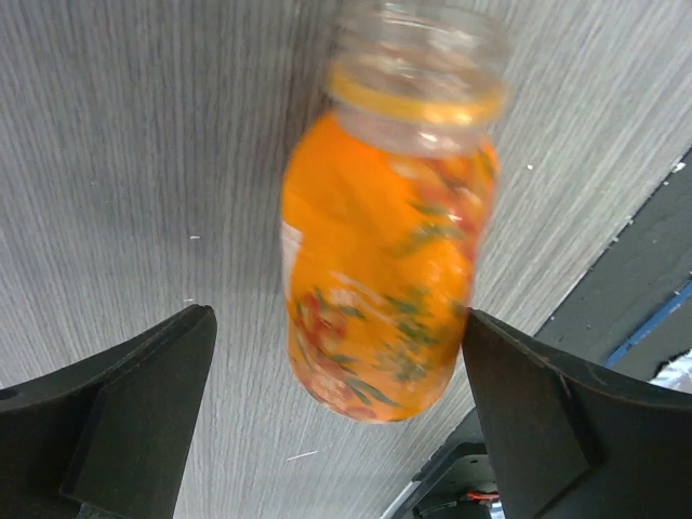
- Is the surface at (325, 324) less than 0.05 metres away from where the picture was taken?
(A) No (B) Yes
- A
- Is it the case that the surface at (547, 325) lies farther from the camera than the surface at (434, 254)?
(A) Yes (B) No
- A
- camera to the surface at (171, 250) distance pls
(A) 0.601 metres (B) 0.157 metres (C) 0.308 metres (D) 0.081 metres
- B
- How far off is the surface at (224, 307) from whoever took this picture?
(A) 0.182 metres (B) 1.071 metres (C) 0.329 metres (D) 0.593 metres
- A
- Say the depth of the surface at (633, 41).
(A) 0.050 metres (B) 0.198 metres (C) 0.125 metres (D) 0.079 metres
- C
